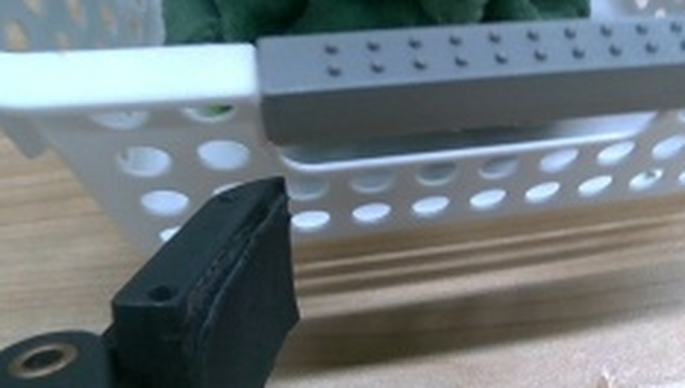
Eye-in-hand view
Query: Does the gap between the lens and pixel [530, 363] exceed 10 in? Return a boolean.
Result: false
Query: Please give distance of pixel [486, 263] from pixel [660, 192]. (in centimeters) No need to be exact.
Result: Around 5 cm, point to point.
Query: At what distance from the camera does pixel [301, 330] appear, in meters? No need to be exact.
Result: Approximately 0.15 m.
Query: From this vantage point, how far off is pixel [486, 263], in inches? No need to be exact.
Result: Its depth is about 6 in.
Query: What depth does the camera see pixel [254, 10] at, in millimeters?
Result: 163 mm from the camera.
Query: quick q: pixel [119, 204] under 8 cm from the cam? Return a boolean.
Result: false
